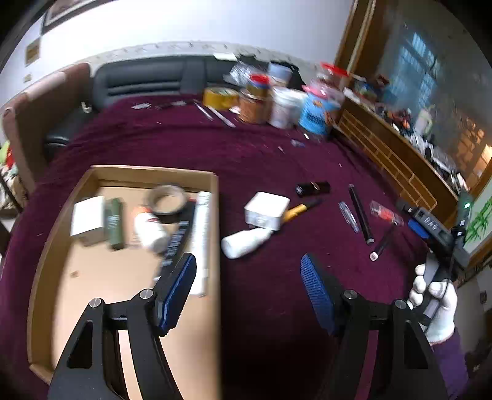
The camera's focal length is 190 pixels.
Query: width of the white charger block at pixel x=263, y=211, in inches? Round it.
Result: 2 in
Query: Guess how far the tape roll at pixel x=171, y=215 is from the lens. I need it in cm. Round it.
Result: 22 cm
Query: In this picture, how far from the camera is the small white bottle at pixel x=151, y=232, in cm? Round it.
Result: 18 cm
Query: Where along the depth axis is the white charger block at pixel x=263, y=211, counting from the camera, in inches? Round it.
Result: 9 in
